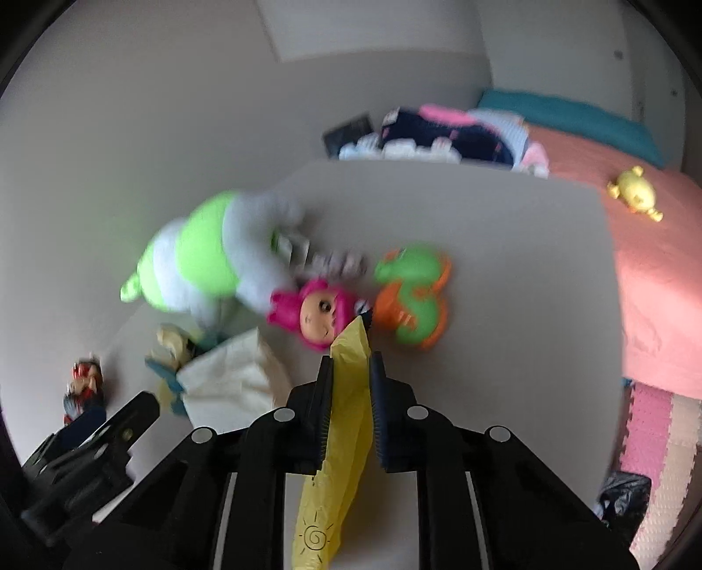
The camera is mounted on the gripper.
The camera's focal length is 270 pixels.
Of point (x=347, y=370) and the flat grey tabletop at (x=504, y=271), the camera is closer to point (x=347, y=370).
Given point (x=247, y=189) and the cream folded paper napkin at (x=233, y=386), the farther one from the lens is point (x=247, y=189).
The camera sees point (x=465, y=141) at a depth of 0.44 meters.
